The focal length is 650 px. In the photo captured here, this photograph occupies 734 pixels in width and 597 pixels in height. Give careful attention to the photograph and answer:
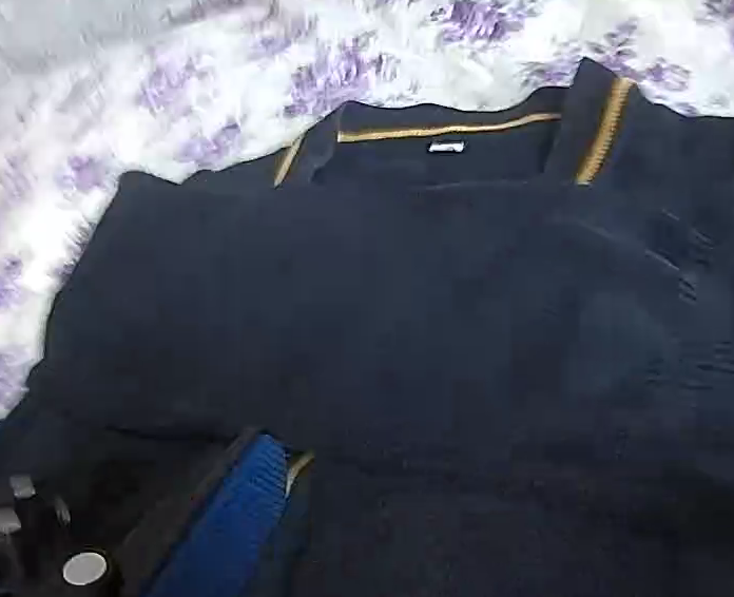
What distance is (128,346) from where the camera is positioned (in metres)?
0.24

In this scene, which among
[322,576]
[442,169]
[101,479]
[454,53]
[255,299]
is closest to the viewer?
[322,576]

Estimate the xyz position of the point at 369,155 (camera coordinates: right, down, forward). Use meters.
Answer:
(0.000, -0.062, 0.283)

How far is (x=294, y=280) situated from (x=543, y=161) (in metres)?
0.10

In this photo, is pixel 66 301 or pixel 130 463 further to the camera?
pixel 66 301

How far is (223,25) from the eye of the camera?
1.610 ft

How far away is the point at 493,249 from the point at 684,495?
0.10m

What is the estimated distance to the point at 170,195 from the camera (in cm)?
30.7

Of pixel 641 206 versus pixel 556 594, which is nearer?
pixel 556 594

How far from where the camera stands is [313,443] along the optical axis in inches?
6.59

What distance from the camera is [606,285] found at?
0.541 feet

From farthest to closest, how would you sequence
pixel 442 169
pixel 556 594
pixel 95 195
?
1. pixel 95 195
2. pixel 442 169
3. pixel 556 594

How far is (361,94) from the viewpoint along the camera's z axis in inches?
13.53

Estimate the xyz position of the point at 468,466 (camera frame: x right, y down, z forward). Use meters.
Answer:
(0.022, 0.038, 0.142)

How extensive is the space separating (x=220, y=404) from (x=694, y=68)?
235 millimetres

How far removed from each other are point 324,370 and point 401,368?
0.94 inches

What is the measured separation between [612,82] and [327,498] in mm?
182

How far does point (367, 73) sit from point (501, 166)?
0.462 ft

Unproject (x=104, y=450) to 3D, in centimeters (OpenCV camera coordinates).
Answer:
(-9.1, 5.1, 20.5)

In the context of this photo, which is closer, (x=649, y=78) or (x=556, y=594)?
(x=556, y=594)

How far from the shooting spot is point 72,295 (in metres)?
0.28

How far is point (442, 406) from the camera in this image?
0.16 meters

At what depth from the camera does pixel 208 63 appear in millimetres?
446
